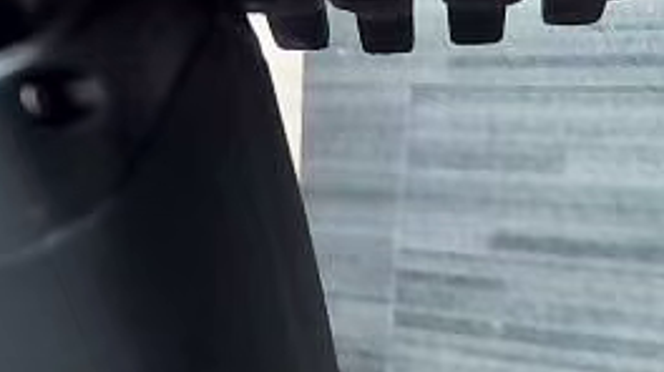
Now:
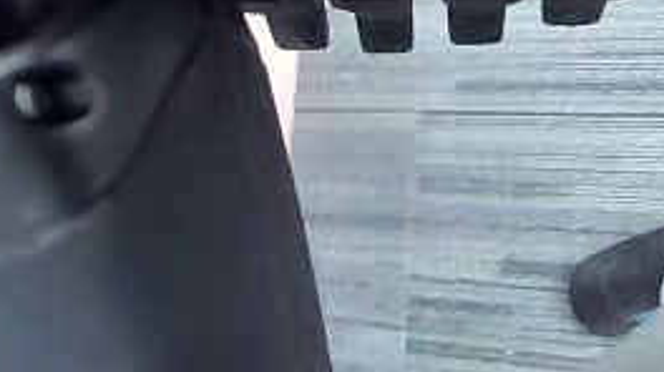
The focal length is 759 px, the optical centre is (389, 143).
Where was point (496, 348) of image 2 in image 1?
[485, 321]
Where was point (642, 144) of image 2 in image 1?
[636, 118]
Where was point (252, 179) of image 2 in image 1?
on the gripper
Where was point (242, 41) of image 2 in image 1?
on the gripper
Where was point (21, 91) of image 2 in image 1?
on the gripper
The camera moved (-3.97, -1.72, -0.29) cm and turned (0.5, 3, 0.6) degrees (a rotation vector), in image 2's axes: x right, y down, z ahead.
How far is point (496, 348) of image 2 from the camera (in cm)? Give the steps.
In image 1: (485, 321)
Lens distortion: small
Corrected for the turn = (485, 321) rotated by (-0.5, -3, -0.6) degrees = (447, 326)
Shift in x = 447 - 496 = -49 px
Pixels from centre = 447 - 389 = 58 px
Depth = (focal length · move right - pixels from centre · move ahead) / shift = (759 · (-3.97) - 58 · (-0.29)) / (-49) = (-3013.23 - (-16.82)) / (-49) = -2996.41 / (-49) = 61.2 cm
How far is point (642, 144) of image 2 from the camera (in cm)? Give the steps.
In image 1: (636, 118)
Lens distortion: small
Corrected for the turn = (636, 118) rotated by (-0.5, -3, -0.6) degrees = (592, 123)
Shift in x = 592 - 642 = -50 px
Pixels from centre = 592 - 389 = 203 px
Depth = (focal length · move right - pixels from centre · move ahead) / shift = (759 · (-3.97) - 203 · (-0.29)) / (-50) = (-3013.23 - (-58.87)) / (-50) = -2954.36 / (-50) = 59.1 cm
